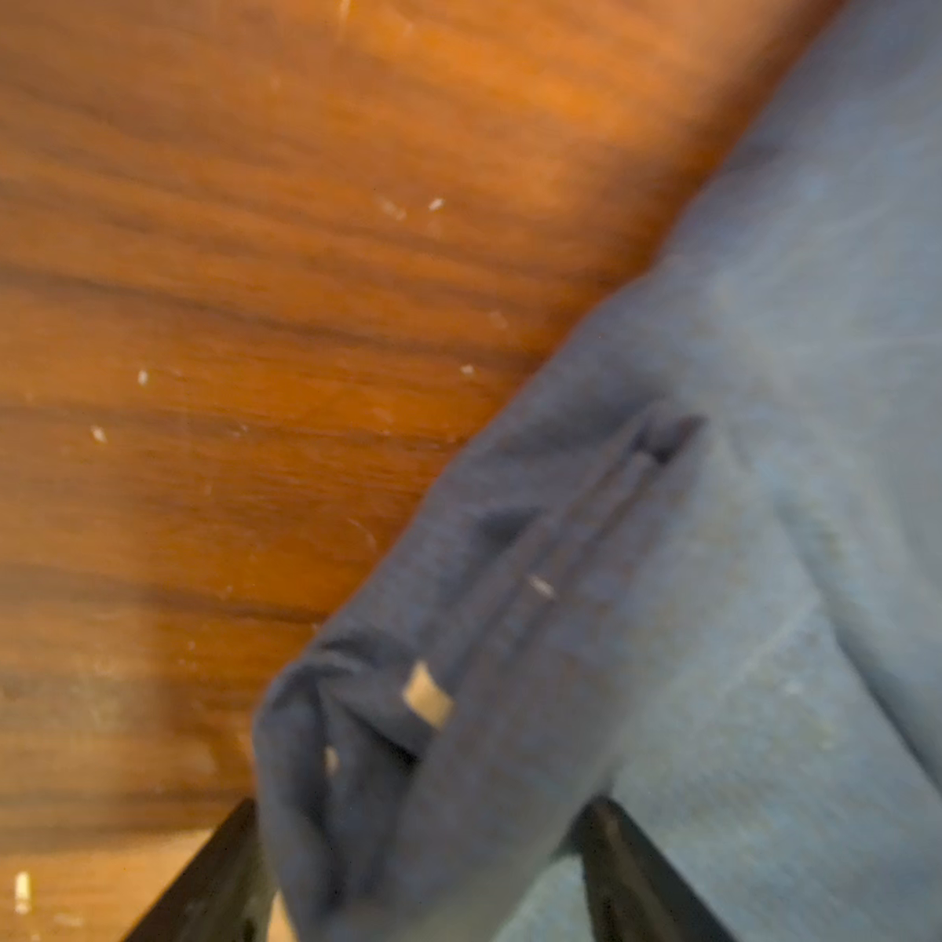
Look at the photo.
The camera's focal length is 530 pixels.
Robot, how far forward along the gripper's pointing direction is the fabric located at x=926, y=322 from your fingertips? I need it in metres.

Roughly 0.030 m

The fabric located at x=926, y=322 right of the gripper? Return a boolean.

True

